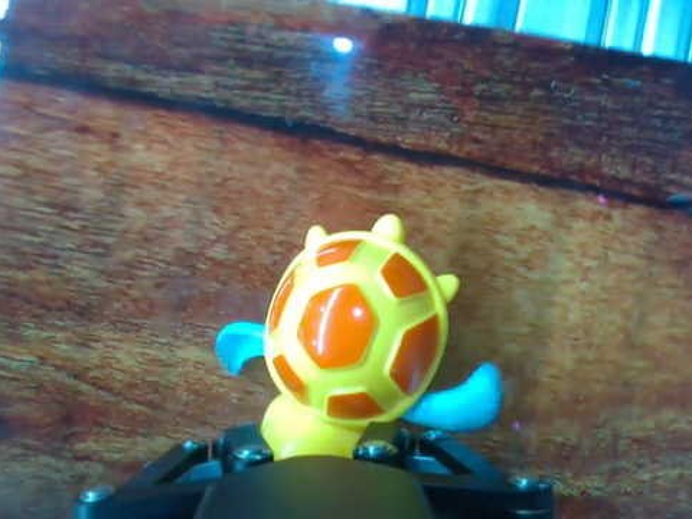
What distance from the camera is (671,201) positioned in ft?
0.948

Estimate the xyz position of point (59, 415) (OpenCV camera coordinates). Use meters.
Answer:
(-0.128, 0.070, 0.289)

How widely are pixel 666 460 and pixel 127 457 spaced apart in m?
0.235

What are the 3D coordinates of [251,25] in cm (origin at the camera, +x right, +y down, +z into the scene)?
(-4.2, -10.5, 29.1)

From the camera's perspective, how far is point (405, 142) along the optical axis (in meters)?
0.290

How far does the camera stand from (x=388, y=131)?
290 mm

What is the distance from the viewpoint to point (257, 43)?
29.1cm

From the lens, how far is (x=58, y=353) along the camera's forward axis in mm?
290

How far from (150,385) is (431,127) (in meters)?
0.170

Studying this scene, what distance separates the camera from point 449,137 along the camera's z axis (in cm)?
29.0

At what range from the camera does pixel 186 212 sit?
0.952ft

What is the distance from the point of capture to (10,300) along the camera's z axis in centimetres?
29.0

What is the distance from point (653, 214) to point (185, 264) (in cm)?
20.7

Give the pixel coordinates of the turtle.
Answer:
[355, 335]

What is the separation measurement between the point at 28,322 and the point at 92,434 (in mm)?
58
